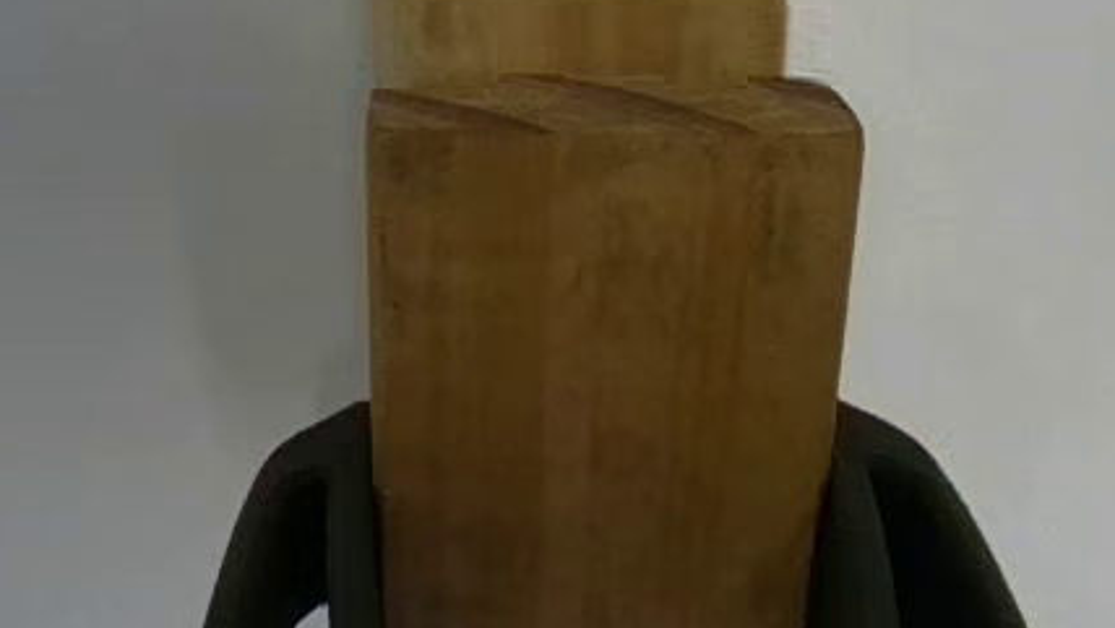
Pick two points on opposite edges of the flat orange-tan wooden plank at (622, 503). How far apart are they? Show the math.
Real size ≈ 3.3 cm
Edge pixels: (382, 501), (815, 506)
Size in the image = √((815 - 382)² + (506 - 501)²) = 433 px
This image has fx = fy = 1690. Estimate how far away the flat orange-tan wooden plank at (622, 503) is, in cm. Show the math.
Depth = focal length × real size / size in the image = 1690 × 3.3 / 433 = 12.9 cm
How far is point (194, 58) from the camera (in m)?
0.185
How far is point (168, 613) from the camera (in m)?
0.213
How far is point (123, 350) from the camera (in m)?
0.198
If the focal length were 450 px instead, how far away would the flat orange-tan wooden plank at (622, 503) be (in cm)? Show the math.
Depth = focal length × real size / size in the image = 450 × 3.3 / 433 = 3.4 cm
